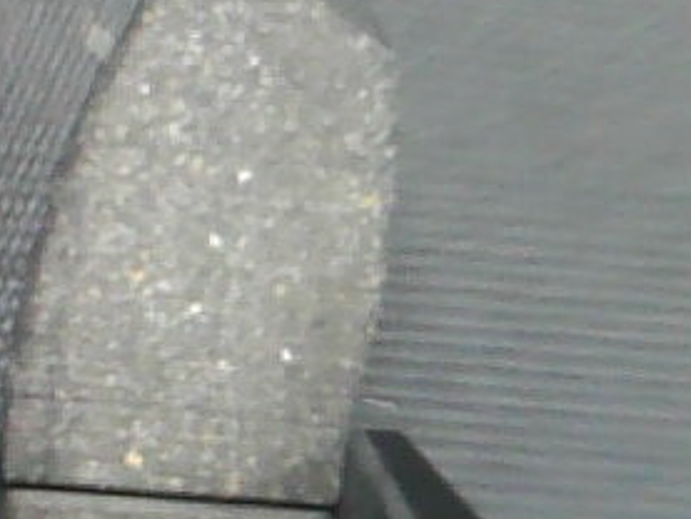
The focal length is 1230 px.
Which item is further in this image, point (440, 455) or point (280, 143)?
point (440, 455)

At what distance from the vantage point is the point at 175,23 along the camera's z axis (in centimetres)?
13.3

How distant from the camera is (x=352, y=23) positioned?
137 mm

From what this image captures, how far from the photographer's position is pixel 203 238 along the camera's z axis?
0.429 feet

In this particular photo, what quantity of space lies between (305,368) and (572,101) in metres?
0.06

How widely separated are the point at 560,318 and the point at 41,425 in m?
0.07

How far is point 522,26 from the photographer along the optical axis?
0.16 m

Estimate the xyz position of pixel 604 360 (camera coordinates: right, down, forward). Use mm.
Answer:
(32, 13, 163)

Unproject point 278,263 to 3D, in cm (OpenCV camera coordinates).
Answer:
(-0.7, 0.0, 13.2)

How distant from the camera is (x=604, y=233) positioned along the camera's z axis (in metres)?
0.16

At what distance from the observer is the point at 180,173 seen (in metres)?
0.13

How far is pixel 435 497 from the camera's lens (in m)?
0.12

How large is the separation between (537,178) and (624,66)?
0.76 inches

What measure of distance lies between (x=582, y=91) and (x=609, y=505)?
53 millimetres

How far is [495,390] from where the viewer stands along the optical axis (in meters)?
0.16

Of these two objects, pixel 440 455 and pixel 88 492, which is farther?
pixel 440 455

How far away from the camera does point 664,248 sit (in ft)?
0.55

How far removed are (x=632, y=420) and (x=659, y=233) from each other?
0.079 feet

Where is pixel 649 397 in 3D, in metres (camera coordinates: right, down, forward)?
(0.038, 0.017, 0.164)

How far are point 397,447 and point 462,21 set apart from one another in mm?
60
